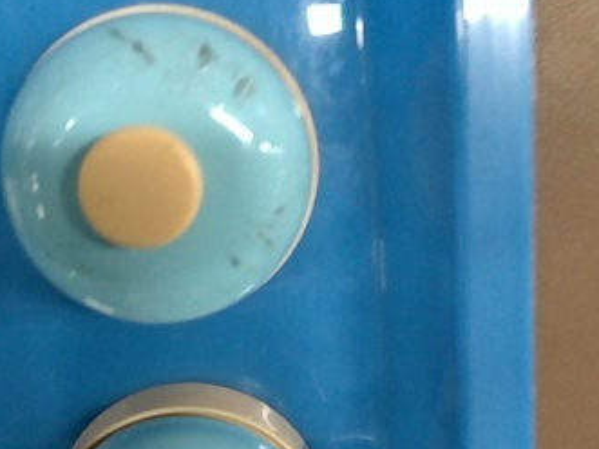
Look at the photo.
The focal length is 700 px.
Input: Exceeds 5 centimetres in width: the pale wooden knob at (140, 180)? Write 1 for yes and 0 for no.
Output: 0
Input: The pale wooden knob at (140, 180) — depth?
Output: 11.0 centimetres
